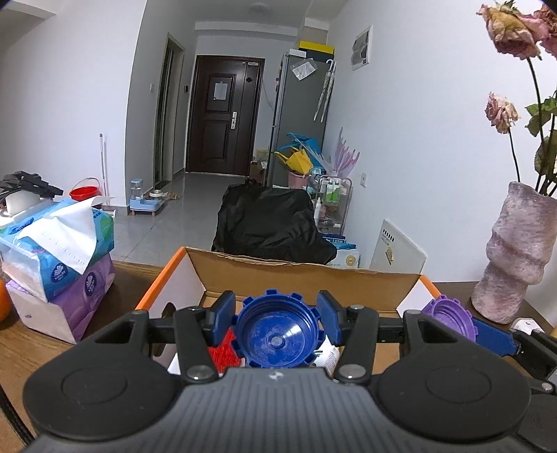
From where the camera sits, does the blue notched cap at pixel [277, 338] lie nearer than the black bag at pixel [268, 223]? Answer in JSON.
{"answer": true}
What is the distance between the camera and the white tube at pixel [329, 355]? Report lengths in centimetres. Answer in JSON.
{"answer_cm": 23.4}
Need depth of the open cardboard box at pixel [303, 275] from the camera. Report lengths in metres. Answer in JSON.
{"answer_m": 0.326}
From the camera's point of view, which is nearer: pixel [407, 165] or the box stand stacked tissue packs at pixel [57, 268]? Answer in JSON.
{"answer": "box stand stacked tissue packs at pixel [57, 268]"}
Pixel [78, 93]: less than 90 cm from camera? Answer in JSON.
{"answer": false}
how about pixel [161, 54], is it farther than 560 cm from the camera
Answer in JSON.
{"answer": false}
